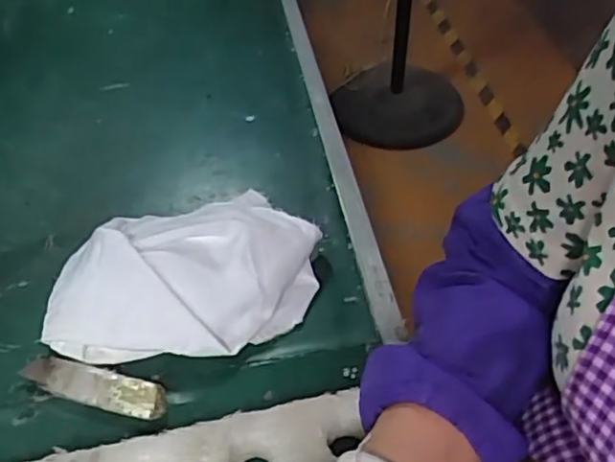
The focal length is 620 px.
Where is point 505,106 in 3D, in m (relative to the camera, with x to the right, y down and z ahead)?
(0.620, -0.389, 1.958)

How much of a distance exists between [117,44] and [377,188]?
892mm

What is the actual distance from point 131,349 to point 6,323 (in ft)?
0.384

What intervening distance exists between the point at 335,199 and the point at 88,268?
227 mm

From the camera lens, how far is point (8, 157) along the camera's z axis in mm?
639

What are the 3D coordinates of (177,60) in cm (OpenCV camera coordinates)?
(-15.6, -20.5, 75.1)

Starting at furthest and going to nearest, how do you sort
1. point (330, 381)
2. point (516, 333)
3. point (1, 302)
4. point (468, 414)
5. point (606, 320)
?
point (1, 302), point (330, 381), point (516, 333), point (468, 414), point (606, 320)

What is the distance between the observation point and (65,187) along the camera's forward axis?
600mm

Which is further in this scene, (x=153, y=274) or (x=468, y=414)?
(x=153, y=274)

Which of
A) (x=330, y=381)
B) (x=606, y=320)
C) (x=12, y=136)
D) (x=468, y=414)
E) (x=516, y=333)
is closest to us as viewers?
(x=606, y=320)

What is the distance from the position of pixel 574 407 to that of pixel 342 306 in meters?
0.220

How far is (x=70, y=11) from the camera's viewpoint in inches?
32.67

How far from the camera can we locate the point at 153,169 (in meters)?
0.613

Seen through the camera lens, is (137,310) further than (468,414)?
Yes

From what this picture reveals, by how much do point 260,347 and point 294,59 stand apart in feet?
1.323

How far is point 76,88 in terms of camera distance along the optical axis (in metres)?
0.716

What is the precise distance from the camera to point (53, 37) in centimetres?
78.4

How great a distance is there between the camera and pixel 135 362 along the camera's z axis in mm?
462

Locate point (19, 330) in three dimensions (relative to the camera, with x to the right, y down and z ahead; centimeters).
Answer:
(-22.6, 7.8, 48.9)

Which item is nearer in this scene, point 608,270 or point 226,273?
point 608,270

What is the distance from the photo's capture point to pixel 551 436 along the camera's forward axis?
1.230 feet

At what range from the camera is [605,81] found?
0.303m
